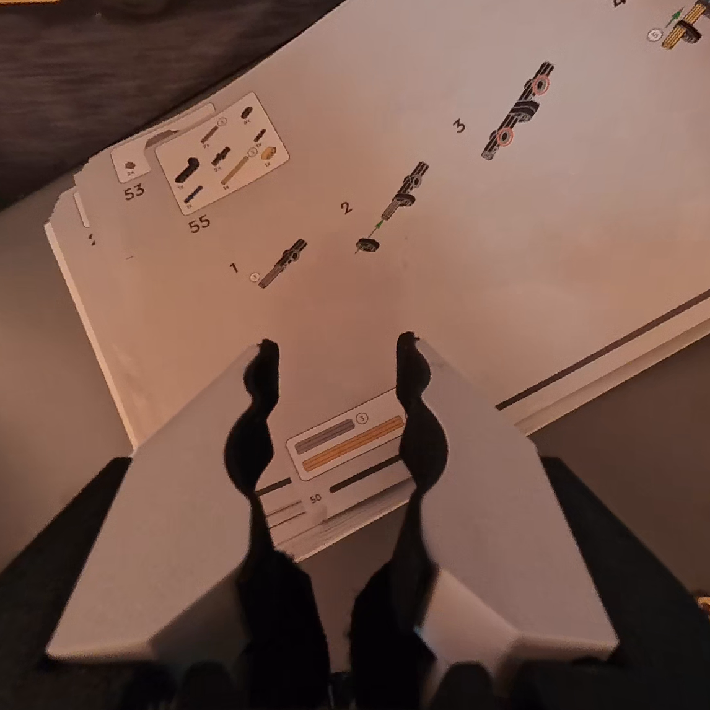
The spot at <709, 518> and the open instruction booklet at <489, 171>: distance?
Around 6 inches, point to point.
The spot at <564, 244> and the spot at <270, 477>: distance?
Around 5 inches, point to point.
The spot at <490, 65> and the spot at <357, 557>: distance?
Around 8 inches, point to point.
